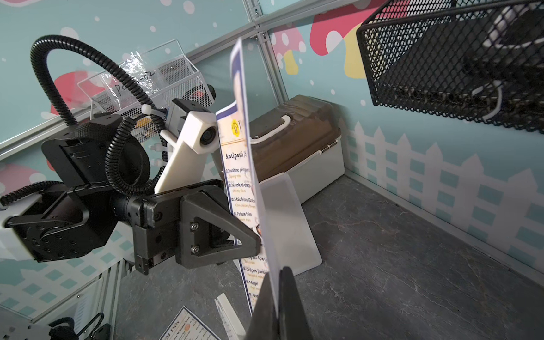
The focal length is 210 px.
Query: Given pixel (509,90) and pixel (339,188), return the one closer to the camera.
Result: pixel (509,90)
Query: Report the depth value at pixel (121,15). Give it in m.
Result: 0.519
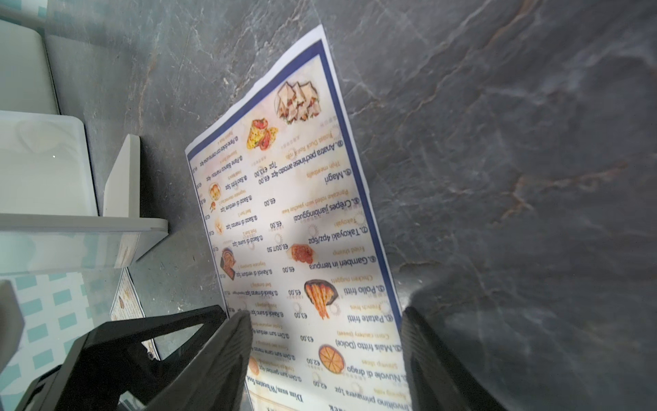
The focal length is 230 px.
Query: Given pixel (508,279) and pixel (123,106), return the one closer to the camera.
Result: pixel (508,279)
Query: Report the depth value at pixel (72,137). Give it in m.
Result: 0.354
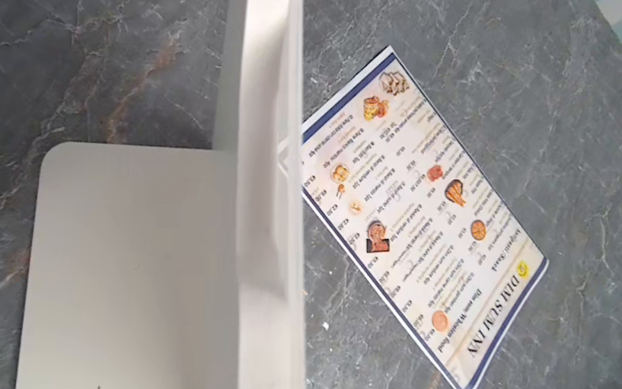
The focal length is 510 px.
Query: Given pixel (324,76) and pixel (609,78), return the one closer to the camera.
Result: pixel (324,76)
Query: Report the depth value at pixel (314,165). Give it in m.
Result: 0.353
